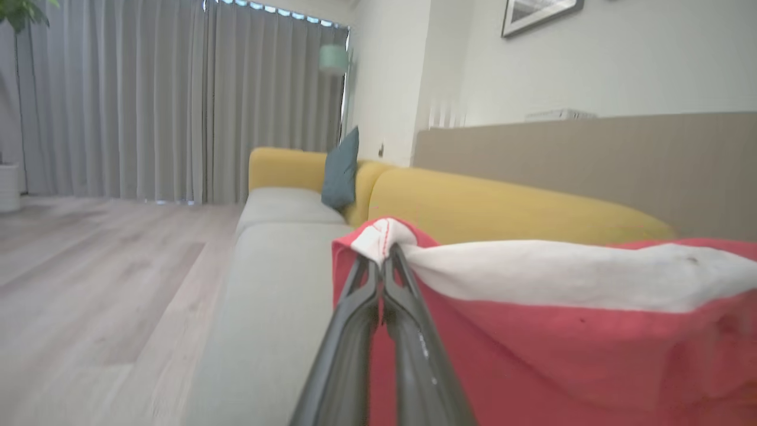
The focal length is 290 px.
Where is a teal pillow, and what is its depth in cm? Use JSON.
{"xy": [337, 193], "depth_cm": 172.2}
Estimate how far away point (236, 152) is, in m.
3.149
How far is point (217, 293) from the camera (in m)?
1.356
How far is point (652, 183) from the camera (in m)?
0.636
